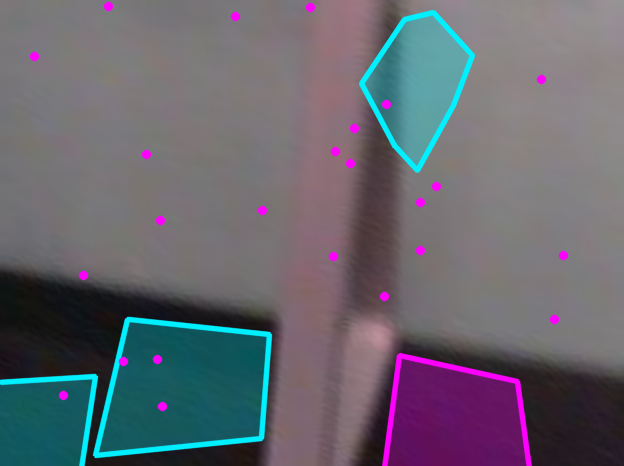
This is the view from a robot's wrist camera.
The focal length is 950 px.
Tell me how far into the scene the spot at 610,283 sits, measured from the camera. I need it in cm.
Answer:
45.9
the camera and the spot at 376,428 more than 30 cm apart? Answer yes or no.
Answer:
Yes
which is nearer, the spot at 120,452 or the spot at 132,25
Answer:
spot at 120,452
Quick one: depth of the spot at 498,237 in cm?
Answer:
46.5
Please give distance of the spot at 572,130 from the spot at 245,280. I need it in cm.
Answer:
19.1
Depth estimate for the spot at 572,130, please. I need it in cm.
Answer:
43.6
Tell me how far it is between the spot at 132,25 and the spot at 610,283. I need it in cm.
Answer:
26.9
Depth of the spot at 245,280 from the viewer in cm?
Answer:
51.5
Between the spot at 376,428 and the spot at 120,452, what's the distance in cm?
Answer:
11.1
